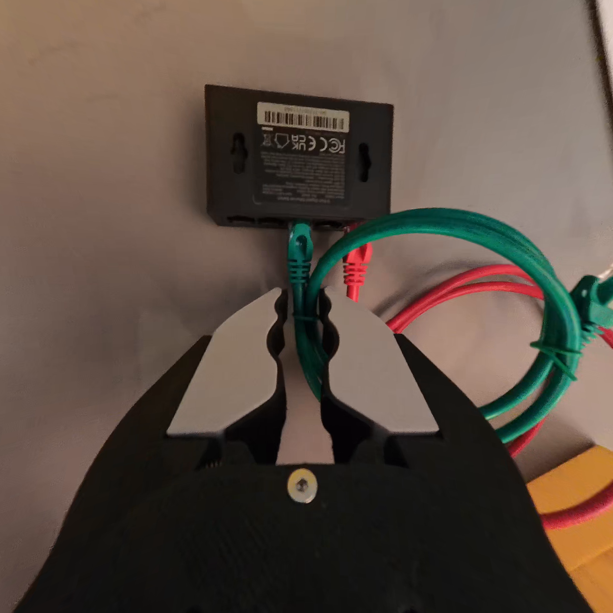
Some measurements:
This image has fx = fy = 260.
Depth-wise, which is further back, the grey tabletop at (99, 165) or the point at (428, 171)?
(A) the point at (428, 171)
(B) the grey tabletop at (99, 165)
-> A
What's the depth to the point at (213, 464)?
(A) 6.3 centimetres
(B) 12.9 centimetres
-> A
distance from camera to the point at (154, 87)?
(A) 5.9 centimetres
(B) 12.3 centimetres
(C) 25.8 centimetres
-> B
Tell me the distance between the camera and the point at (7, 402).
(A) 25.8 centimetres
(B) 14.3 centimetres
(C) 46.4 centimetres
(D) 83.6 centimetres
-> B
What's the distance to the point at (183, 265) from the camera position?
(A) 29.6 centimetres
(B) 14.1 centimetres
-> B
